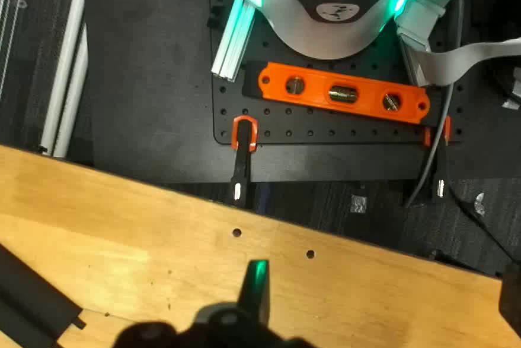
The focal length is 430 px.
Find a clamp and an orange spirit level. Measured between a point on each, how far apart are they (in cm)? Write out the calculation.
Clamp: at (242, 157), depth: about 50.1 cm
Orange spirit level: at (343, 92), depth: about 50.0 cm
Offset in the image plane: about 13.7 cm
Depth offset = 50.1 - 50.0 = 0.1 cm
Total distance = sqrt(offset in the image plane^2 + depth offset^2) = sqrt(13.7^2 + 0.1^2) = 13.7 cm
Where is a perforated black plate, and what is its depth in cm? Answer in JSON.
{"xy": [280, 125], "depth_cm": 52.0}
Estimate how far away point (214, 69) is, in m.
0.490
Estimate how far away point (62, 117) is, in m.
1.305
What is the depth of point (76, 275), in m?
0.456
